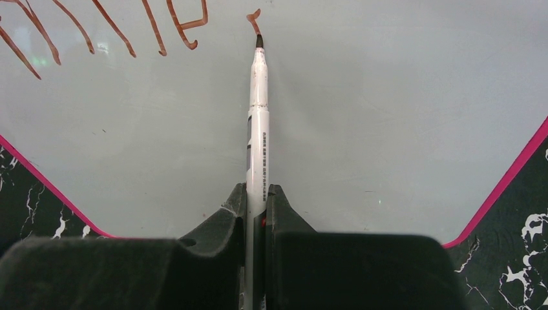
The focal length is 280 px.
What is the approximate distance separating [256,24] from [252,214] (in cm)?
8.2

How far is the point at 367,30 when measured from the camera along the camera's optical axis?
0.121 m

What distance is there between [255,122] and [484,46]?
0.106m

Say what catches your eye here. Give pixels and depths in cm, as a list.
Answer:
- whiteboard [395, 116]: 15.3 cm
- lettering [156, 30]: 12.9 cm
- short comma stroke [254, 18]: 12.2 cm
- white marker [257, 123]: 12.4 cm

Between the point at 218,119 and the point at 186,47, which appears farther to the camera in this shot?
the point at 218,119

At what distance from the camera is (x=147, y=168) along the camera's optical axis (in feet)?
0.674

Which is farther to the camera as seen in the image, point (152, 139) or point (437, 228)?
point (437, 228)

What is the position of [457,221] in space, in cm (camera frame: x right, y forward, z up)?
(14.5, 21.9, -5.0)

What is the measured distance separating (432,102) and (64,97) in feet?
0.679

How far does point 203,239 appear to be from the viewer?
73mm

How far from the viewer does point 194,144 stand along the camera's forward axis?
0.182m

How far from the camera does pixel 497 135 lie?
15.5 cm

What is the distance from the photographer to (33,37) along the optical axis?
0.137 m

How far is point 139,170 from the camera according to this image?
0.207 meters

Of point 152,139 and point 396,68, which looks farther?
point 152,139

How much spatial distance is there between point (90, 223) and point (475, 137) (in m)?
0.323

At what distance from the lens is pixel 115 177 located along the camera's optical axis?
0.217 meters

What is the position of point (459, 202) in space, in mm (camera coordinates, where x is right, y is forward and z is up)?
(134, 201, -32)
